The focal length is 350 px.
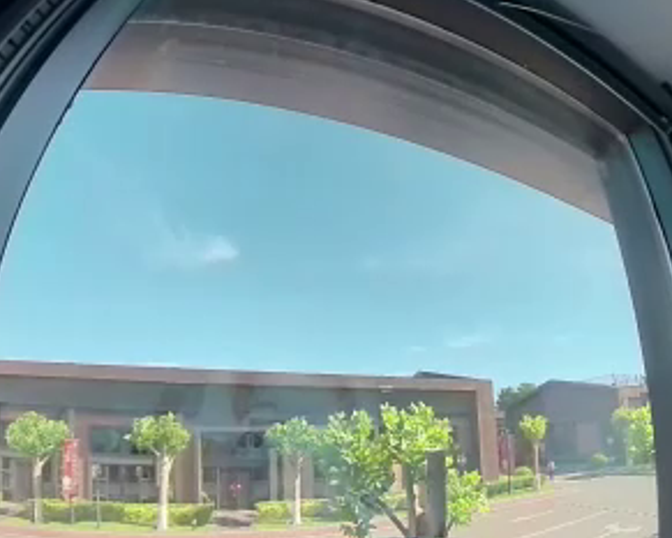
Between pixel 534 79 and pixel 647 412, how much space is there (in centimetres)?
60.2

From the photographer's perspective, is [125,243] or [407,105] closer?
[125,243]

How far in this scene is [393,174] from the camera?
483 mm

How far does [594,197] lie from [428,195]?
1.223 ft

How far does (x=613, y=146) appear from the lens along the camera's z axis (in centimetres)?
57.4

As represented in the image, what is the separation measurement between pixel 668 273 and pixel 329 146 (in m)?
0.549

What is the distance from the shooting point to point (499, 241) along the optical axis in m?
0.485

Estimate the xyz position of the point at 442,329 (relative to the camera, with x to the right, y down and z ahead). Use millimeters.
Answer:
(133, 72, 419)

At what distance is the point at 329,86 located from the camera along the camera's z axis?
19.85 inches

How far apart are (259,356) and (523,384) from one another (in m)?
0.345

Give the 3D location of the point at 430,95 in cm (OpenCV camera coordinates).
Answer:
(13.7, -27.8, 53.7)

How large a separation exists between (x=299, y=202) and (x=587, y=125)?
557mm

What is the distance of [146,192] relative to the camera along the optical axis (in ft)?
1.351

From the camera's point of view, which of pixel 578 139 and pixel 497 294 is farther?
pixel 578 139

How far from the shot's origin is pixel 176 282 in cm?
38.5

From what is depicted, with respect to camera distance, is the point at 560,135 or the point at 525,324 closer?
the point at 525,324

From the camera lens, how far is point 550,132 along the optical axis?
0.589 meters

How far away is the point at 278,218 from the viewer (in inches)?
16.92

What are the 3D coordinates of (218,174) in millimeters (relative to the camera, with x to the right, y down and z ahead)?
(-141, -116, 435)

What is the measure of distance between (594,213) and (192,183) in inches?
25.70

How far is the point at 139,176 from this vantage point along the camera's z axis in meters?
0.417
